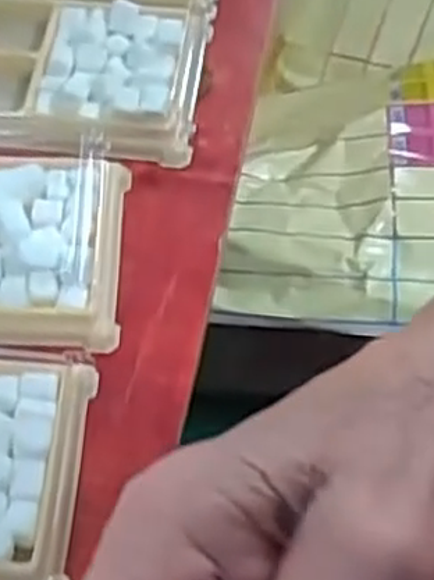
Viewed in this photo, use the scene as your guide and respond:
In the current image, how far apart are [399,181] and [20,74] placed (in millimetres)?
516

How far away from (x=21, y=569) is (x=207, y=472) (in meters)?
0.111

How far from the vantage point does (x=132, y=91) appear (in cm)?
35.1

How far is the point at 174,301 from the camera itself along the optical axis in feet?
1.052

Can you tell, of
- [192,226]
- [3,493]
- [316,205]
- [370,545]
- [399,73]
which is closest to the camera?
[370,545]

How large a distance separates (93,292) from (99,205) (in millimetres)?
39

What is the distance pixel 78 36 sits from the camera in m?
0.374

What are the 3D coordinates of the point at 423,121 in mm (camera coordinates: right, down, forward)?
(188, -154, 882)

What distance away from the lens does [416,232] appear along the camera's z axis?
2.644 ft

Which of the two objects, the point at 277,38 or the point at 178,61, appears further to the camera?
the point at 277,38

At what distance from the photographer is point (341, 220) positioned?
2.713 feet

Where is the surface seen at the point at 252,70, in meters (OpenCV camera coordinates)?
(0.014, -0.091, 0.389)

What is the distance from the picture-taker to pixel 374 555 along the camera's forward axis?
15.8 cm

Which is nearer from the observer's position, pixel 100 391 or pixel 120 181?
pixel 100 391

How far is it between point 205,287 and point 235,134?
2.84 inches

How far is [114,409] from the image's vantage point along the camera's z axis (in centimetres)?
29.8

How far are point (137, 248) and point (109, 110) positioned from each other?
0.057 m

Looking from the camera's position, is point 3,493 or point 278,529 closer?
point 278,529

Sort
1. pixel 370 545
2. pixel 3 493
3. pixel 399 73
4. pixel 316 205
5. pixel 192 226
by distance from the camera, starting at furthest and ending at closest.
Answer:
pixel 399 73
pixel 316 205
pixel 192 226
pixel 3 493
pixel 370 545

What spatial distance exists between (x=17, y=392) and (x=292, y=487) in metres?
0.142

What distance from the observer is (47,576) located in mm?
258

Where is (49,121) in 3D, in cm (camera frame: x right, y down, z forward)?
(-6.4, -6.5, 35.1)

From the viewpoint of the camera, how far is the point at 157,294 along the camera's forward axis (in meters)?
0.323
